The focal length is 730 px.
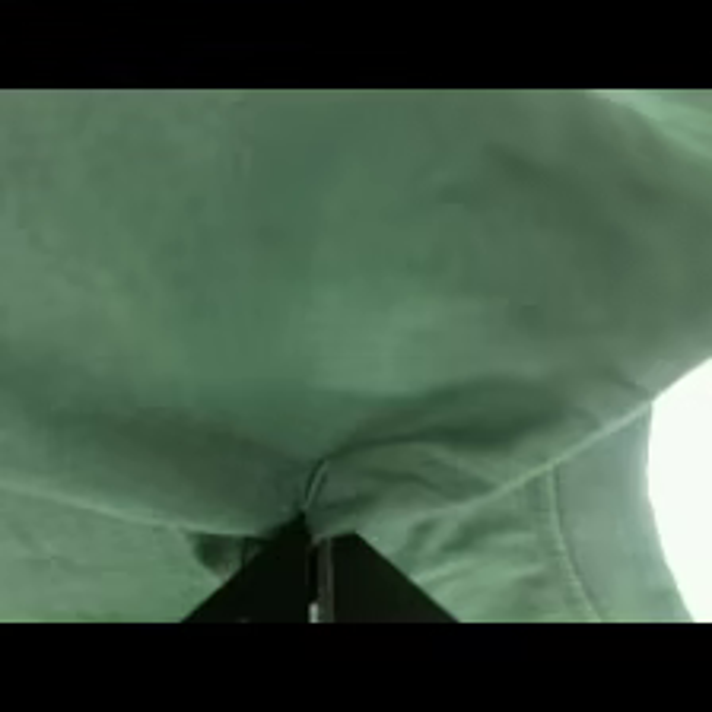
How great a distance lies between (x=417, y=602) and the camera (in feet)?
0.455

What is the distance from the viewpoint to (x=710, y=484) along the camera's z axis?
8.19 inches

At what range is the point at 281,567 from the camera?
0.157m
